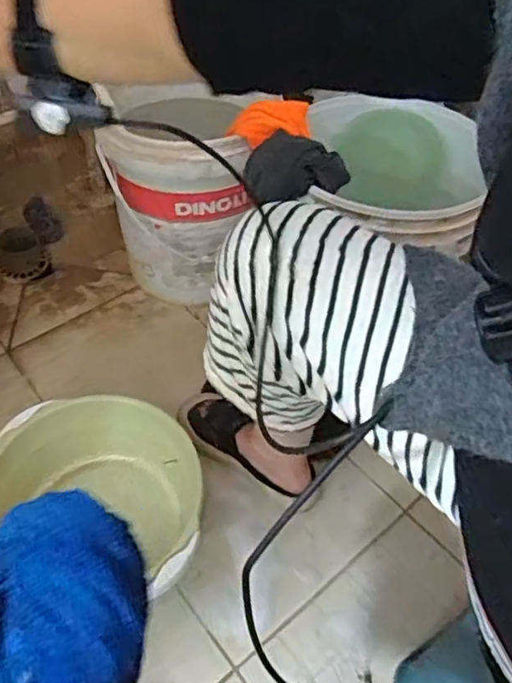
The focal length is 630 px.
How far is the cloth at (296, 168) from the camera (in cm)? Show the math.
Opposite edges: (243, 175), (350, 175)
Real span ≈ 13.8 cm
Span in pixels = 350 − 243 = 107 px
Depth = focal length × real span / span in pixels = 630 × 13.8 / 107 = 81.3 cm
